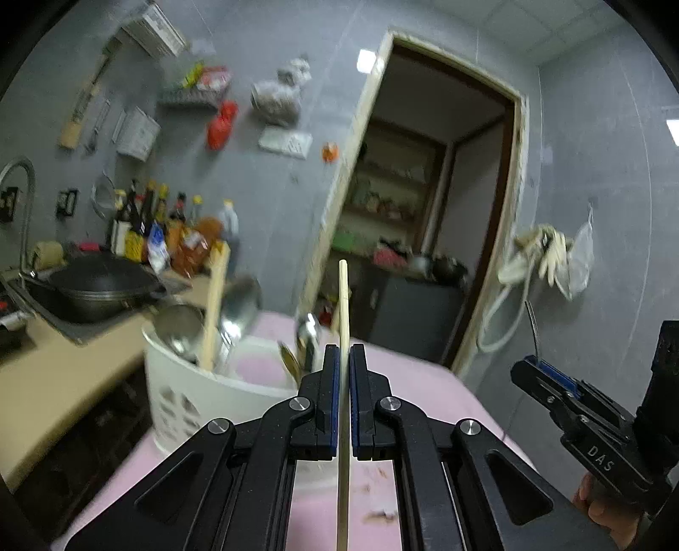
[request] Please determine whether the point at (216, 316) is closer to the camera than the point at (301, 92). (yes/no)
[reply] Yes.
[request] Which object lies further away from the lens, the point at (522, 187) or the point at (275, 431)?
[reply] The point at (522, 187).
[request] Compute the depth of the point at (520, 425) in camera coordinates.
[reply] Roughly 68.5 cm.
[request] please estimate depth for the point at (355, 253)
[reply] Roughly 214.0 cm.
